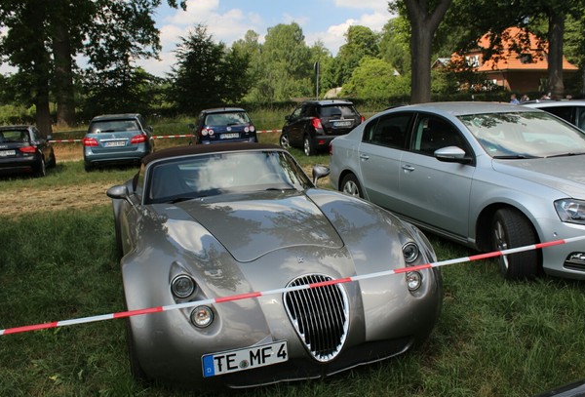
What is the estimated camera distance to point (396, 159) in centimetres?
602

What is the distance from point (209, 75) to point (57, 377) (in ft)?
90.2

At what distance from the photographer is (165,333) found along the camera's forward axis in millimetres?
2650

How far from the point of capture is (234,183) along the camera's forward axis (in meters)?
4.31

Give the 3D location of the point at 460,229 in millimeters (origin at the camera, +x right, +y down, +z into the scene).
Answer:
(1667, 309, 5025)

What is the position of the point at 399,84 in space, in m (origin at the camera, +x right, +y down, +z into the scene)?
(11.76, -12.56, 55.99)

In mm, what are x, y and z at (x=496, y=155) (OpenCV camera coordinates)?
(1966, -413, 4887)

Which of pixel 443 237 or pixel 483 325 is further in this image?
pixel 443 237

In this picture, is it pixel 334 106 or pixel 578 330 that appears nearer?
pixel 578 330

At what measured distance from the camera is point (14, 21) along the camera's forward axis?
21.1m

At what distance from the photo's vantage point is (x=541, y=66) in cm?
5585

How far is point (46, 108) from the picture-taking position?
23.6 m

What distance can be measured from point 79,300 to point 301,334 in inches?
103

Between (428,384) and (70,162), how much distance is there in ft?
57.8

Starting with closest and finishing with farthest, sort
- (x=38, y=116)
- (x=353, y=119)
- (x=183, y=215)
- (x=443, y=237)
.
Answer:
(x=183, y=215) < (x=443, y=237) < (x=353, y=119) < (x=38, y=116)

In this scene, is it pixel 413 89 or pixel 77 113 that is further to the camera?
pixel 77 113

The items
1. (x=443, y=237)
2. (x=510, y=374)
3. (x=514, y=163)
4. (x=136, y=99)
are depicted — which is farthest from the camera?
(x=136, y=99)

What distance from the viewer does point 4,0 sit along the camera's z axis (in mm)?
15733

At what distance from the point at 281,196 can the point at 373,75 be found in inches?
2945

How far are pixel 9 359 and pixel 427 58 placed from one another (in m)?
14.8

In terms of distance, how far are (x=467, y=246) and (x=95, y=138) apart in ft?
38.4

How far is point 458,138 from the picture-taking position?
208 inches

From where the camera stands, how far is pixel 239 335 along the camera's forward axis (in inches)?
104
